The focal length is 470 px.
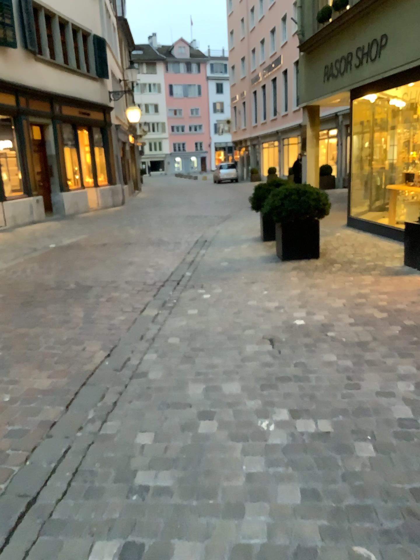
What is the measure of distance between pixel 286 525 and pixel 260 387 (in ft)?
3.54

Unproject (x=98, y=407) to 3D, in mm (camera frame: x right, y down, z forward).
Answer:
(-617, 743, 2607)

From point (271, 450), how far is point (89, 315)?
2526 mm

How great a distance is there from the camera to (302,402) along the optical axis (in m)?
2.52

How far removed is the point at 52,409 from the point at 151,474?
2.86 ft

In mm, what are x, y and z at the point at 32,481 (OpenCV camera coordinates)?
(-761, 895, 2016)

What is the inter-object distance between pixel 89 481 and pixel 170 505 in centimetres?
40

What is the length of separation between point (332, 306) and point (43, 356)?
2395 mm

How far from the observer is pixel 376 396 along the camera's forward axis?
253 centimetres

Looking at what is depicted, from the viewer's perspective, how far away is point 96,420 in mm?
2473

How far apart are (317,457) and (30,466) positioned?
4.21 feet

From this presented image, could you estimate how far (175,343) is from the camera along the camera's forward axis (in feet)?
11.5

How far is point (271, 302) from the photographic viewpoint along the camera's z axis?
170 inches

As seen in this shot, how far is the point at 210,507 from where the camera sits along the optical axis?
5.87ft

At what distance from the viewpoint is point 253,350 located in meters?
3.28

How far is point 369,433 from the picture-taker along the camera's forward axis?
7.20 ft

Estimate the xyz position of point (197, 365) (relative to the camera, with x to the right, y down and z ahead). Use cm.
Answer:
(-8, 61, 309)

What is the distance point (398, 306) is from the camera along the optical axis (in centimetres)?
393
